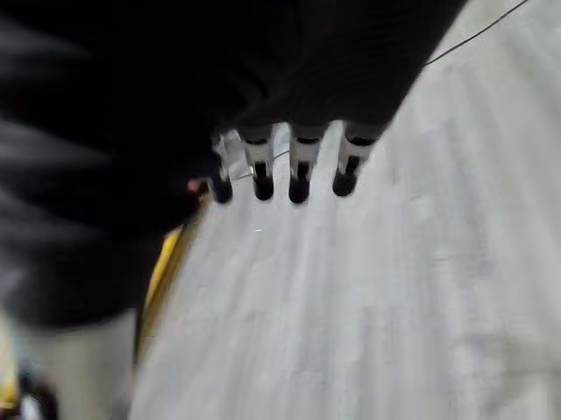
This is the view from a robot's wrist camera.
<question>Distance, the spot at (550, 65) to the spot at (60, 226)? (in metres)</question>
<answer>roughly 1.077 m</answer>
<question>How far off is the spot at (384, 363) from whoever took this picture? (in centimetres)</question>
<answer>roughly 72.9 cm</answer>
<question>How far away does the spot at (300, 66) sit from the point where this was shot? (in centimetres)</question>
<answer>roughly 6.3 cm</answer>
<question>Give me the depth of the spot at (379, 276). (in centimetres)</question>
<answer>roughly 85.2 cm</answer>
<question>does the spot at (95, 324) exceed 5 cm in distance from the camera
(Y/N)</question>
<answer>Y</answer>
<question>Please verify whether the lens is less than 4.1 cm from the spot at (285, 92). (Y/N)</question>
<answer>N</answer>
